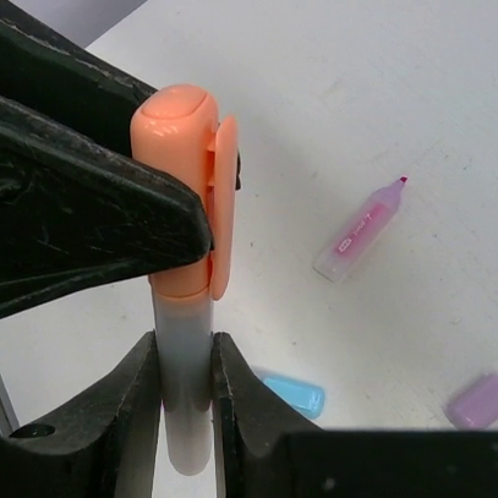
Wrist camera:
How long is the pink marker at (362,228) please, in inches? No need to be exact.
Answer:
around 4 inches
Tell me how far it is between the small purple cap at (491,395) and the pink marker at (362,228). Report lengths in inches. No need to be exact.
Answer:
around 6 inches
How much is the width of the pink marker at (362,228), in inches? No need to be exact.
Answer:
around 1 inch
